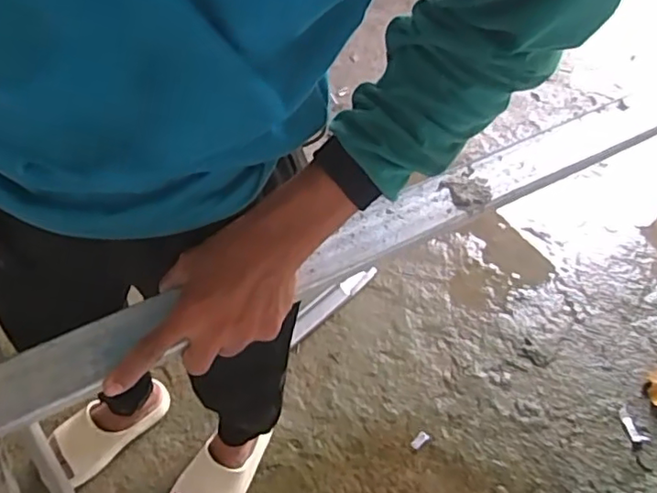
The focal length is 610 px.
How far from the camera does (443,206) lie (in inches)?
20.73

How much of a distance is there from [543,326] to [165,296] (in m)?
1.109

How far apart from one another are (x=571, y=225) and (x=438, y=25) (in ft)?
4.196

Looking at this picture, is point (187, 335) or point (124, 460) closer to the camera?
point (187, 335)

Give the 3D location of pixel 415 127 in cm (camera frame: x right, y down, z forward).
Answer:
(5.7, -7.8, 40.3)

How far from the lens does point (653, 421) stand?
1.230 meters

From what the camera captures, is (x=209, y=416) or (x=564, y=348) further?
(x=564, y=348)

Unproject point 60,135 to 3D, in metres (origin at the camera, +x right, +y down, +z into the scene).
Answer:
(-0.154, -0.064, 0.342)

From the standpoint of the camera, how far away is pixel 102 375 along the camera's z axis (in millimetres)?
422

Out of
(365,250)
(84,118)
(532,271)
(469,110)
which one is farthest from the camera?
(532,271)

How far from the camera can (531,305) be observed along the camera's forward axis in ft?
4.628

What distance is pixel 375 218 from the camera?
51.6cm

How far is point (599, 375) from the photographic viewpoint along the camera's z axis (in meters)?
1.304

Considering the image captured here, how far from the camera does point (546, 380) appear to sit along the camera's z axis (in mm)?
1297

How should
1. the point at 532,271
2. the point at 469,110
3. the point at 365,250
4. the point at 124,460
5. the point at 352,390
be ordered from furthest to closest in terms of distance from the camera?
the point at 532,271 → the point at 352,390 → the point at 124,460 → the point at 365,250 → the point at 469,110

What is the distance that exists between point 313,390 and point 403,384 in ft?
0.618

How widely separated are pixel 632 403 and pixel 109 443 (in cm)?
103.5

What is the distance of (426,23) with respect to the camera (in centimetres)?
38.8

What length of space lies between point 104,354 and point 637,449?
1131 mm

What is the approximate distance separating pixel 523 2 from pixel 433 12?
7.8cm

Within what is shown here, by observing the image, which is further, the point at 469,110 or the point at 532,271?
the point at 532,271

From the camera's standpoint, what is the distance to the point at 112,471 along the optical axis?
3.727ft

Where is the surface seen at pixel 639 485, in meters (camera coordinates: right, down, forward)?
(0.576, 0.443, 1.156)
